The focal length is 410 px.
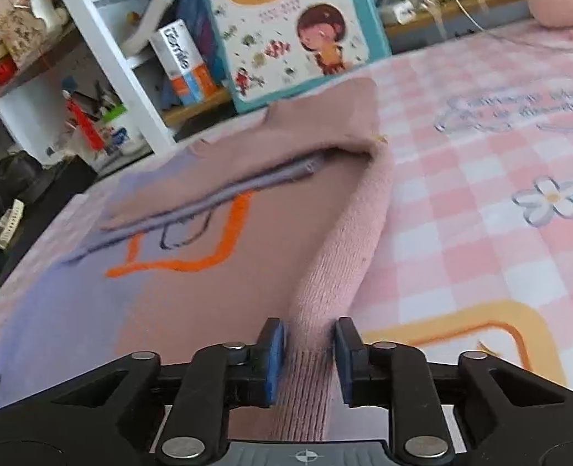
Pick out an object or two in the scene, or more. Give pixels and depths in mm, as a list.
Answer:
- pink plush (567, 4): 346 mm
- sweater (218, 248): 304 mm

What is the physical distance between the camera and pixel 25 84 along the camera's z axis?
2.836 ft

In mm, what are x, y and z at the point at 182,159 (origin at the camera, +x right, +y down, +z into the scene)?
(-138, -98, 533)

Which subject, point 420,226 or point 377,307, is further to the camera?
point 420,226

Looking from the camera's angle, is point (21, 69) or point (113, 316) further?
point (21, 69)

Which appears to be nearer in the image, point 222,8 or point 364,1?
point 364,1

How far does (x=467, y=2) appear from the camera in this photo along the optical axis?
0.48 metres

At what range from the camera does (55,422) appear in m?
0.06

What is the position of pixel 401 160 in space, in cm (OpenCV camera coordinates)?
(8.6, -5.5, 30.0)

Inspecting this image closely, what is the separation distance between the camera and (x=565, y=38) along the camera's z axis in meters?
0.35

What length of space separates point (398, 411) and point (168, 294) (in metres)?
0.23

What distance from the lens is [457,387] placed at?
8.3 cm

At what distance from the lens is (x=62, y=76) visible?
0.97 m

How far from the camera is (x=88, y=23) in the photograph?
0.57m

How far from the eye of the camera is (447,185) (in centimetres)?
24.8

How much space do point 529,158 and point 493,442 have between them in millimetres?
231

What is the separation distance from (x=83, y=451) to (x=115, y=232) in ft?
1.30

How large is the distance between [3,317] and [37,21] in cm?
50.9
